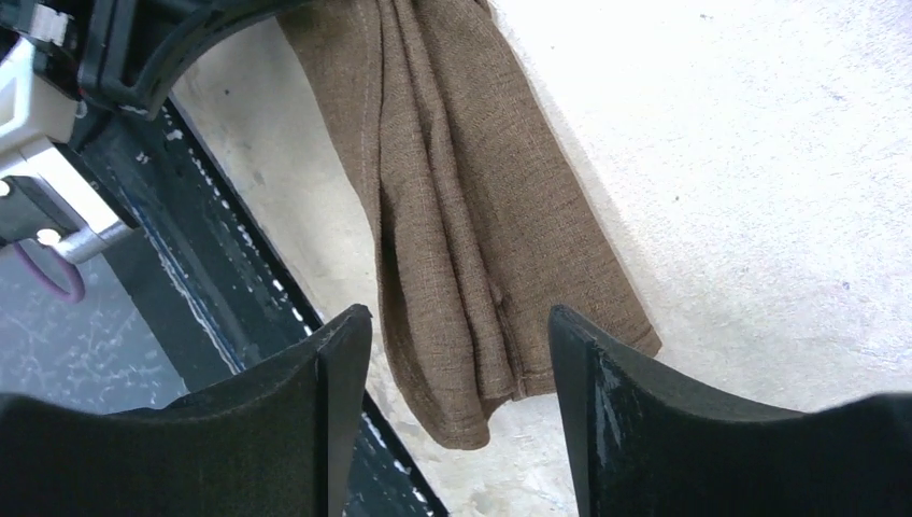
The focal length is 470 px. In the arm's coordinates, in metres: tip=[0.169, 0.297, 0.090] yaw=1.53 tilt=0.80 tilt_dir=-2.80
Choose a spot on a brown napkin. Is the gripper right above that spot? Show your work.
Brown napkin: pixel (495, 250)
Spot straight below the gripper: (518, 273)
Error right in the image ~ -0.011 m
Error up in the image ~ 0.011 m
Image right, in the arm's axes = (cos(yaw), sin(yaw)) = (cos(1.53), sin(1.53)) = (0.041, 0.999)
Image up, in the arm's axes = (-sin(yaw), cos(yaw)) = (-0.999, 0.041)
Move = error right * image right + error up * image up = -0.011 * (0.041, 0.999) + 0.011 * (-0.999, 0.041) = (-0.011, -0.011) m
Target = tip + move = (0.169, 0.297) + (-0.011, -0.011) = (0.158, 0.286) m
Length of the move = sqrt((-0.011)**2 + (-0.011)**2) = 0.016 m
Lined up (within 0.02 m)? 0.016 < 0.02, so yes
